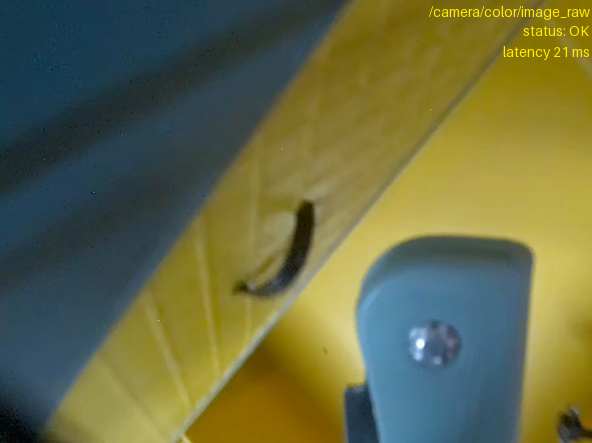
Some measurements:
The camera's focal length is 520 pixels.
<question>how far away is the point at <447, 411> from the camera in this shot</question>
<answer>6.6 centimetres</answer>
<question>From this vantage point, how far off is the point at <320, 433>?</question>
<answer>22.2 centimetres</answer>
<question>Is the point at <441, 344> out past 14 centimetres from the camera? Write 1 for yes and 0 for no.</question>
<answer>0</answer>
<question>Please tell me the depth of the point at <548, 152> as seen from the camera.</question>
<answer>18.5 centimetres</answer>
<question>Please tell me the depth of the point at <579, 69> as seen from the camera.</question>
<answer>17.9 centimetres</answer>
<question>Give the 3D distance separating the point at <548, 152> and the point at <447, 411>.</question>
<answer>14.9 centimetres</answer>
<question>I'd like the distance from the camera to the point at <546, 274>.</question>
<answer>18.7 centimetres</answer>
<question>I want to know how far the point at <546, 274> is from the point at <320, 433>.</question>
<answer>11.5 centimetres</answer>
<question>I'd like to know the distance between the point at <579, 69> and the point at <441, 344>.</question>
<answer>15.7 centimetres</answer>
